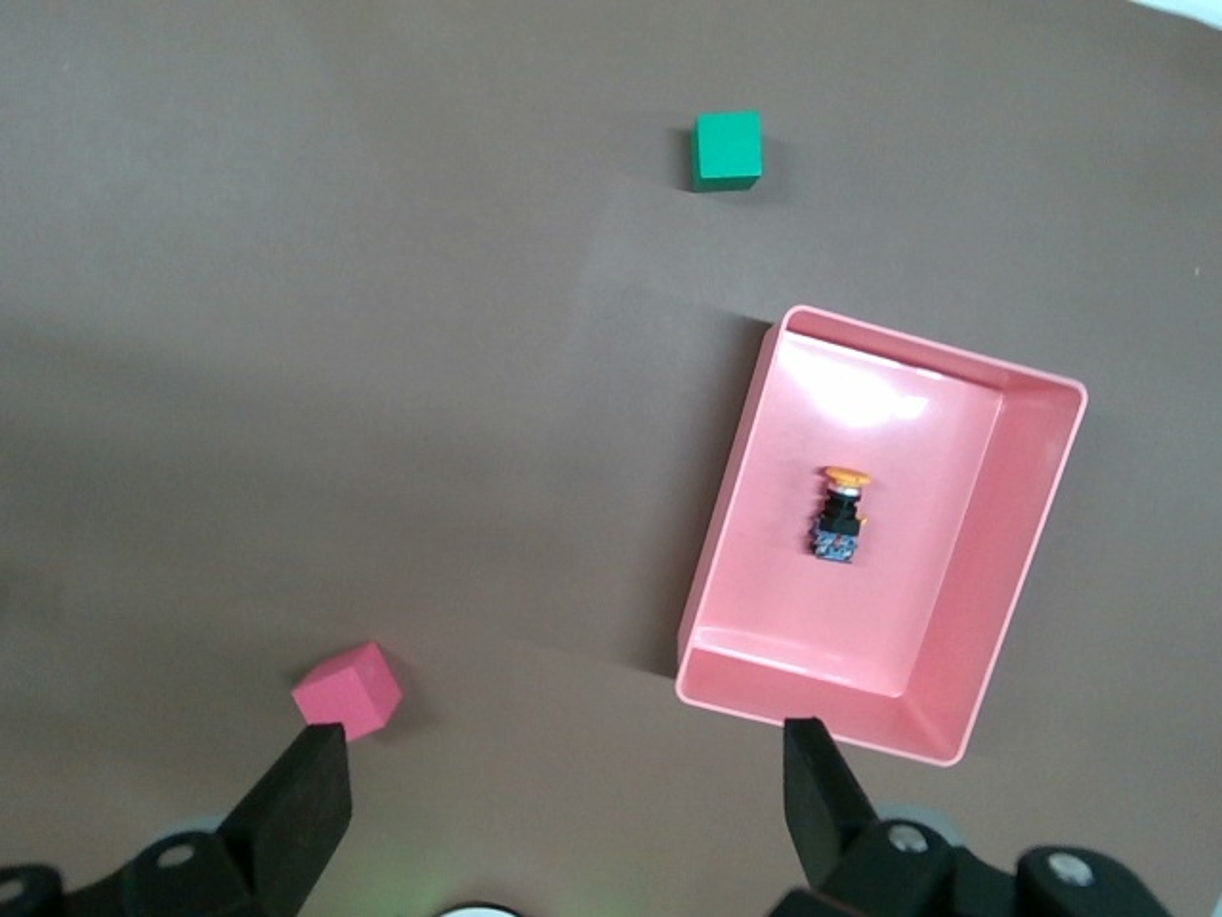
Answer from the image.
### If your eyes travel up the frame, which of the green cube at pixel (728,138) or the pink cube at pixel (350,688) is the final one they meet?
The green cube.

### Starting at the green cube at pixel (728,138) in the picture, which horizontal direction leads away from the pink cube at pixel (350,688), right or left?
Right.

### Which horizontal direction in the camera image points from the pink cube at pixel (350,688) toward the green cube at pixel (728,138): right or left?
Right.

